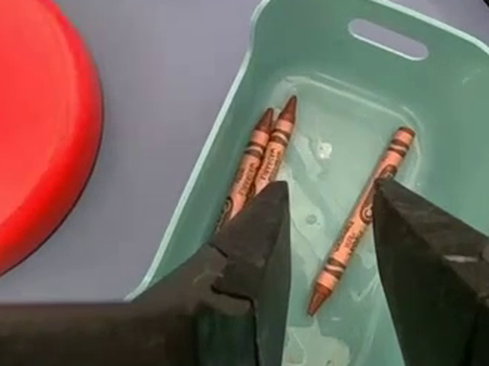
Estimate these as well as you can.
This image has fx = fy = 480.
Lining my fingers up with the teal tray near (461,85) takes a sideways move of 6.0 centimeters right.
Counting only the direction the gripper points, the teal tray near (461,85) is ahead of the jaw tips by 9.2 centimeters.
